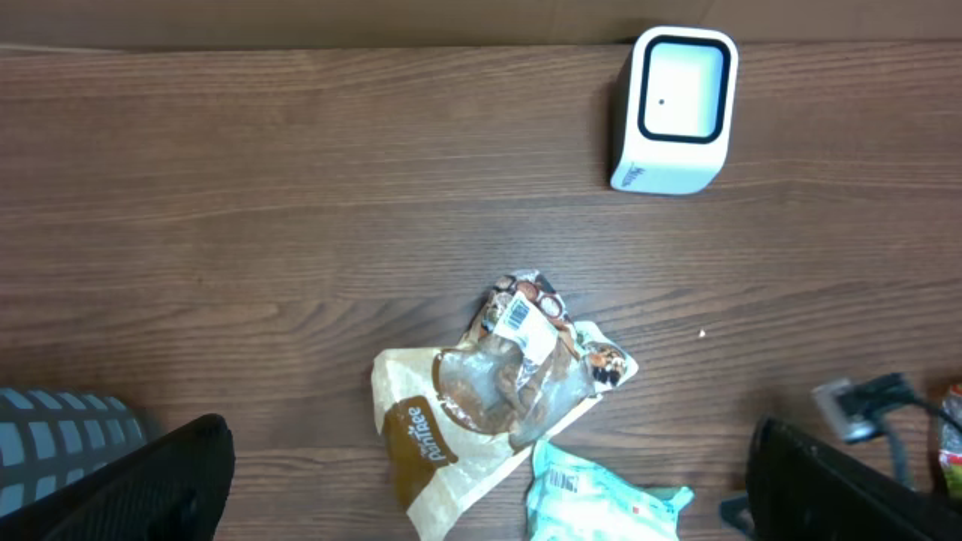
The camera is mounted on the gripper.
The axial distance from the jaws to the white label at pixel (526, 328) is 257 millimetres.
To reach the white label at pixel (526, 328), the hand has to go right.
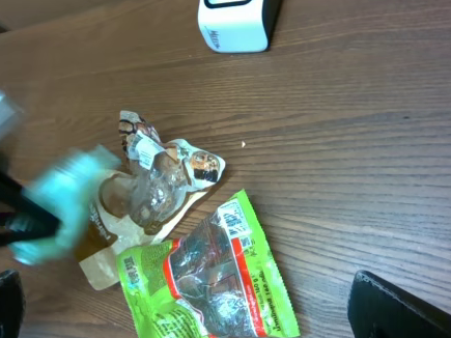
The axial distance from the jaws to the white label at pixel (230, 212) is 226 millimetres.
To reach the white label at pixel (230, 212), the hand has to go right.
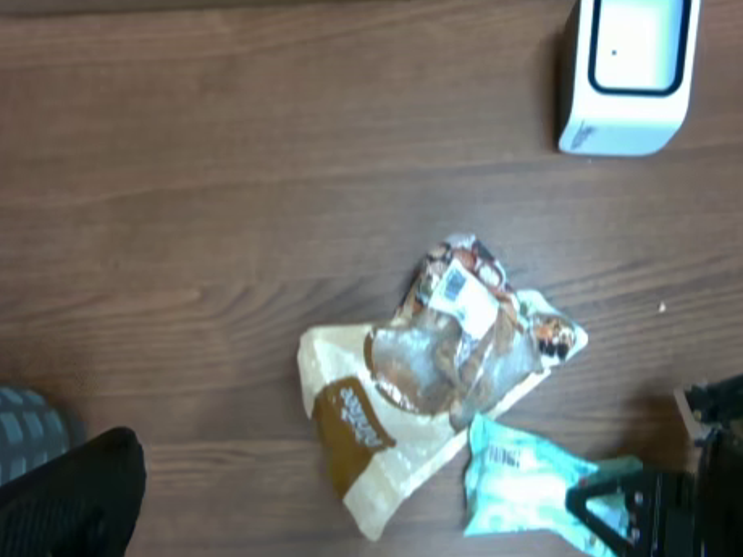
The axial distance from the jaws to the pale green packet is 208 millimetres.
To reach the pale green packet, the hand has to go right.
